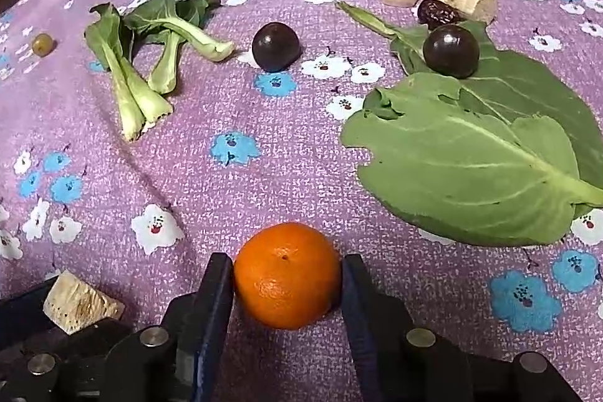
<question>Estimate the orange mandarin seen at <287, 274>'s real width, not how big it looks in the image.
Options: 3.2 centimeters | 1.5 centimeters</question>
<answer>3.2 centimeters</answer>
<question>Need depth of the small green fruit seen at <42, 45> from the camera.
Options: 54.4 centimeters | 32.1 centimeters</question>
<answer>32.1 centimeters</answer>
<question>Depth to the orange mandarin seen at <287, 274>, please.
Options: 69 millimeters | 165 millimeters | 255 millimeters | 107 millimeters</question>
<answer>107 millimeters</answer>
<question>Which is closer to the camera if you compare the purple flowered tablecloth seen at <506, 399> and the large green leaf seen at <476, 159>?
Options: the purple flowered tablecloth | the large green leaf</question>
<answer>the purple flowered tablecloth</answer>
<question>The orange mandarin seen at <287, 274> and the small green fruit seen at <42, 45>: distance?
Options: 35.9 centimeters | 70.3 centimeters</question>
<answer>35.9 centimeters</answer>
